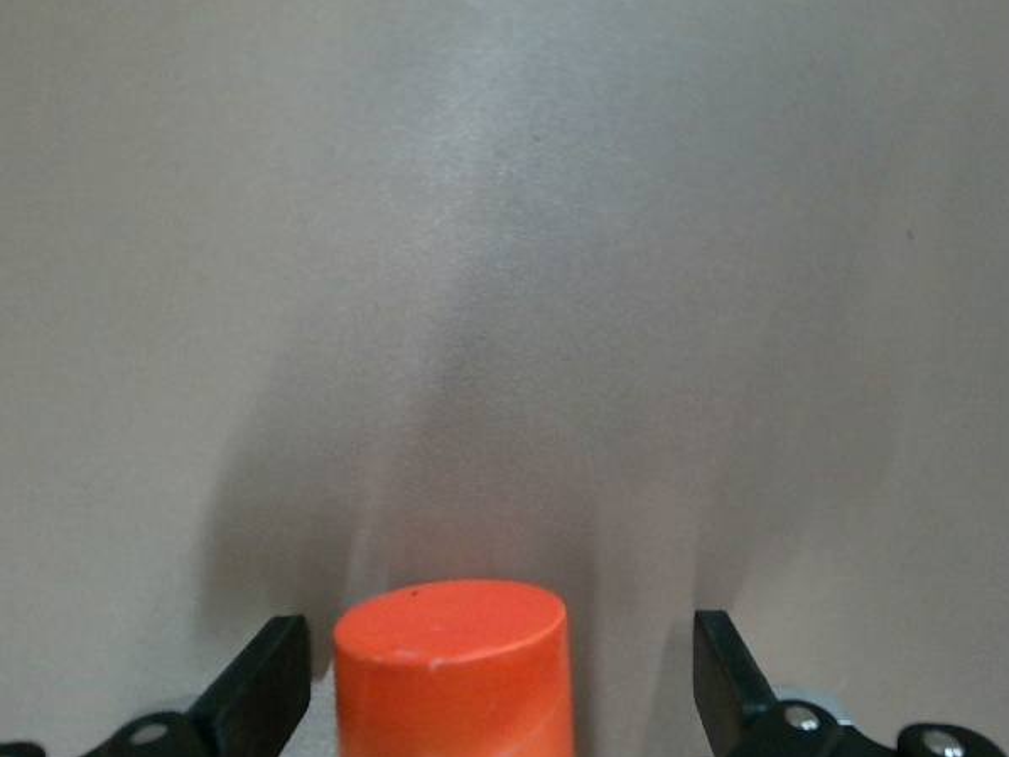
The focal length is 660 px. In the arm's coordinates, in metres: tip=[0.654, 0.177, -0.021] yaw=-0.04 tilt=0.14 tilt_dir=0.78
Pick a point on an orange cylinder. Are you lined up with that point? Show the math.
Orange cylinder: at (453, 680)
Spot straight below the gripper: (504, 628)
Gap right in the picture ≈ -0.010 m
Gap up in the picture ≈ 0.009 m (measured parallel to the ground, though from here the point appears below the landing spot)
Picture right, in the arm's axes = (cos(yaw), sin(yaw)) = (cos(-0.04), sin(-0.04)) = (0.999, -0.040)
Picture up, in the arm's axes = (-sin(yaw), cos(yaw)) = (0.040, 0.999)
Move = gap right · picture right + gap up · picture up = -0.010 · (0.999, -0.040) + 0.009 · (0.040, 0.999) = (-0.010, 0.009) m
New position = tip + move = (0.654, 0.177) + (-0.010, 0.009) = (0.644, 0.186) m
Distance to move = √((-0.010)² + 0.009²) = 0.013 m
Lined up (within 0.02 m)? 0.013 < 0.02, so yes
